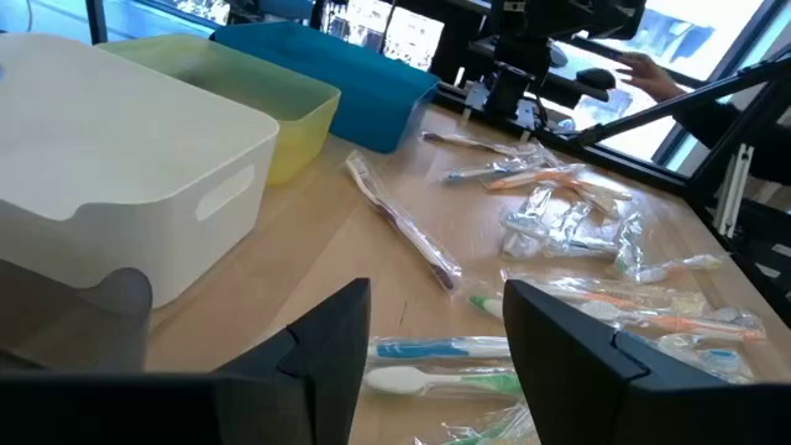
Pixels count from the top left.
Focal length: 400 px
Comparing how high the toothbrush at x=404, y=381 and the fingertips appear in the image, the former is lower.
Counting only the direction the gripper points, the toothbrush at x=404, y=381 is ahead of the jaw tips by 8.2 cm.
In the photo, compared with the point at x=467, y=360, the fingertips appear higher.
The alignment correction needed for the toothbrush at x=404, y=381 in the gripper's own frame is 0.7 cm to the left and 10.1 cm down.
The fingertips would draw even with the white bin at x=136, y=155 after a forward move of 22.9 cm.
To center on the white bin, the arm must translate left.
